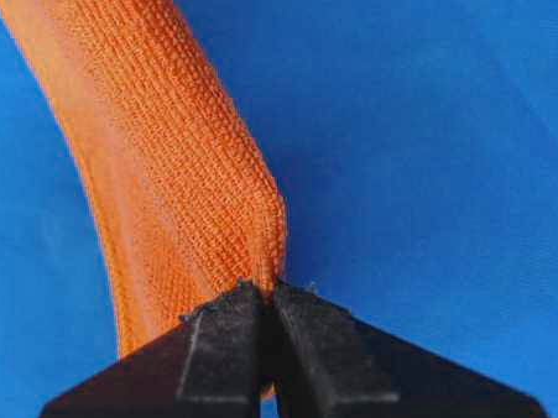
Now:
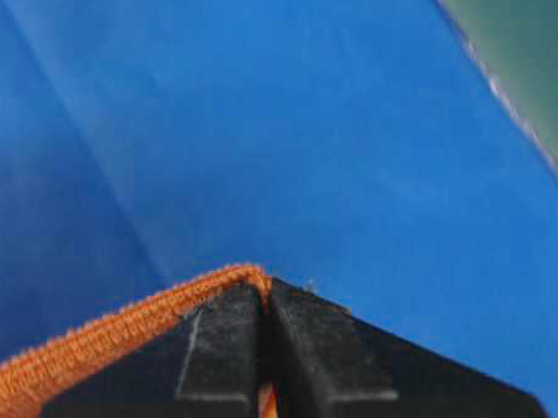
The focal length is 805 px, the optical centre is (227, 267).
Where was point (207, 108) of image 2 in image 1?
out of view
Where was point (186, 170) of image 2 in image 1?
out of view
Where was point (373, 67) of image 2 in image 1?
out of view
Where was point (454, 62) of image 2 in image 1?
out of view
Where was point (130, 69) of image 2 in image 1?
out of view
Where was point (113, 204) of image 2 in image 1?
out of view
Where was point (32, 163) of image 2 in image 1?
out of view
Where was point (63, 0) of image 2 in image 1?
out of view
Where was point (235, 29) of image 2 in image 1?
out of view
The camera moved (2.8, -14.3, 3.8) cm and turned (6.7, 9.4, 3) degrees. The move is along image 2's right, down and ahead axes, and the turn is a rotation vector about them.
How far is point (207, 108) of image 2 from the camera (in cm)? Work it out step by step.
Match in image 1: out of view, so can't triangulate
Depth by eye ≈ 32.9 cm
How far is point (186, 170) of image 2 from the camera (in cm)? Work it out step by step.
Match in image 1: out of view, so can't triangulate
Depth by eye ≈ 32.0 cm
